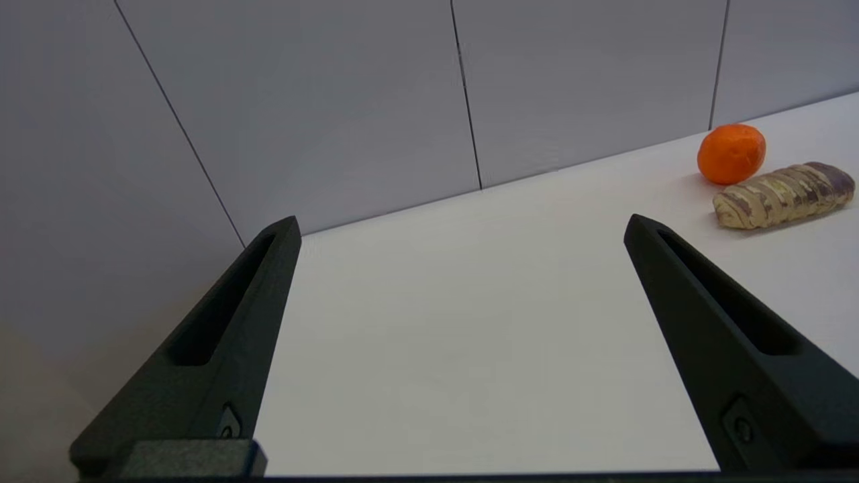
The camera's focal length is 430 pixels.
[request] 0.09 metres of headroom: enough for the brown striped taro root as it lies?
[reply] Yes.
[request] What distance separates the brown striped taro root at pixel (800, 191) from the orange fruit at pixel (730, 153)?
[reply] About 0.094 metres.
